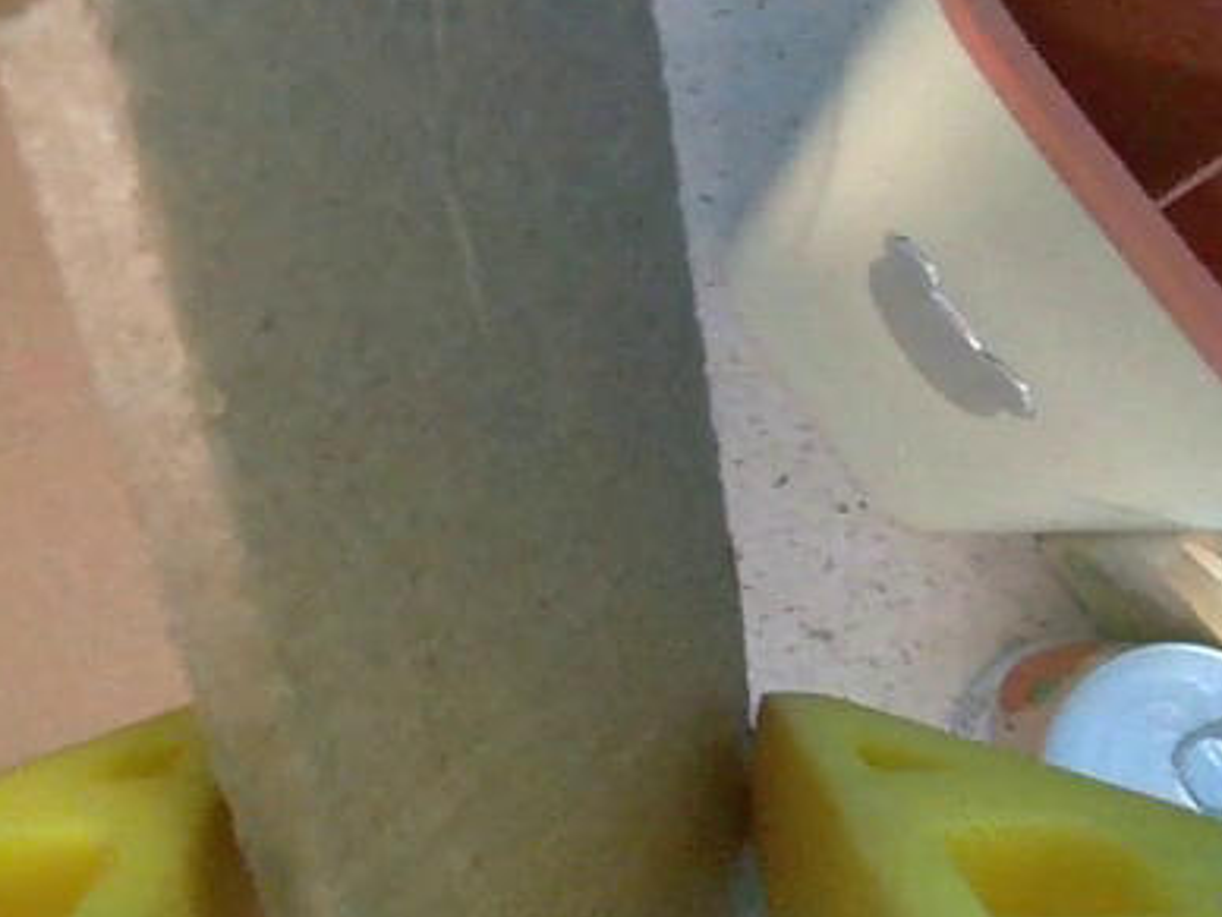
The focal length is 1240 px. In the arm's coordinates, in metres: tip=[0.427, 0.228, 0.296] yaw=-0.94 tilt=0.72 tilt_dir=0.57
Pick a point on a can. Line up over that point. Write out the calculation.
Can: at (1179, 726)
Spot straight below the gripper: (514, 757)
Gap right in the image ≈ 0.180 m
Gap up in the image ≈ -0.016 m, ignoring height (the point only appears above the landing spot because of the viewpoint)
Image right, in the arm's axes = (cos(yaw), sin(yaw)) = (cos(-0.94), sin(-0.94)) = (0.590, -0.808)
Image up, in the arm's axes = (-sin(yaw), cos(yaw)) = (0.808, 0.590)
Move = gap right · image right + gap up · image up = 0.180 · (0.590, -0.808) + (-0.016) · (0.808, 0.590) = (0.093, -0.155) m
Goal = tip + move = (0.427, 0.228) + (0.093, -0.155) = (0.520, 0.073) m
Distance to move = √(0.093² + (-0.155)²) = 0.181 m
Lined up already (within 0.02 m)? 0.181 ≥ 0.02, so no
